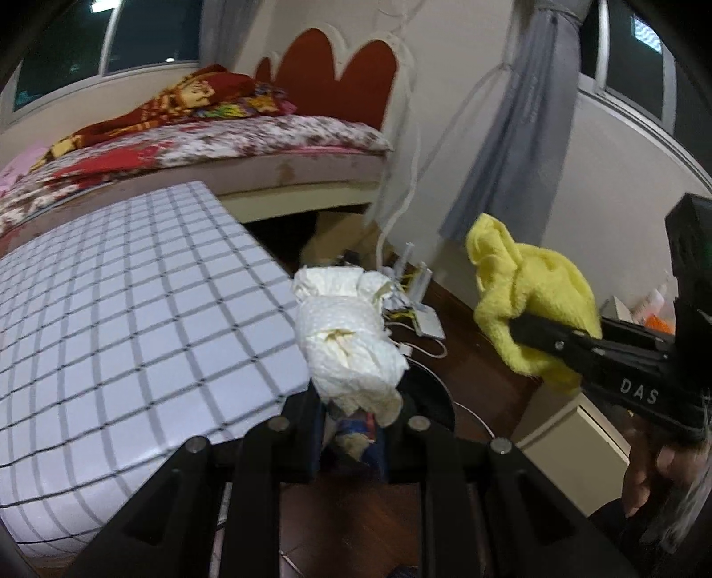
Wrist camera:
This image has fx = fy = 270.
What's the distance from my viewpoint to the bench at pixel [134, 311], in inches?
8.0 in.
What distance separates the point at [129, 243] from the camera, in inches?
11.1 in.
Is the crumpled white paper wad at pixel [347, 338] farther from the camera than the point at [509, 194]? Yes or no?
No.
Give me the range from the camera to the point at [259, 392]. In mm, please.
177 mm.
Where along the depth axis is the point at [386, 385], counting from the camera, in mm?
87 mm.
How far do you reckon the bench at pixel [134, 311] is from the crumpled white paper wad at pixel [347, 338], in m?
0.232 m.
